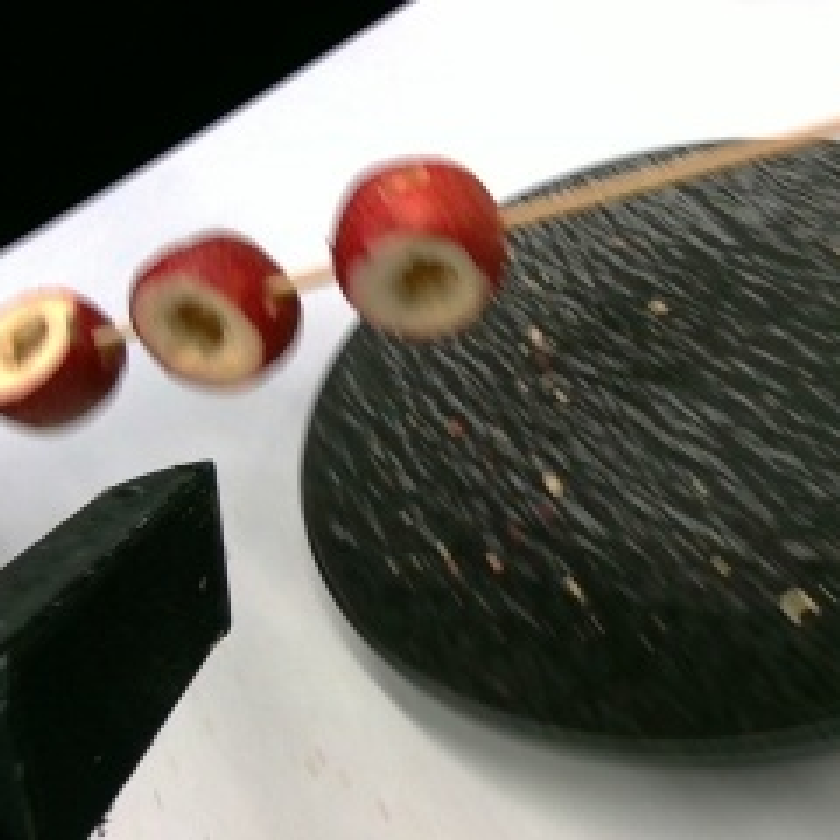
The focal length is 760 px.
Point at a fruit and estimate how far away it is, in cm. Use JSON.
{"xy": [215, 299], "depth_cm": 14.2}
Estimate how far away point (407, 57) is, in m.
0.48
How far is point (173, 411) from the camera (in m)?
0.29
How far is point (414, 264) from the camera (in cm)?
14.0
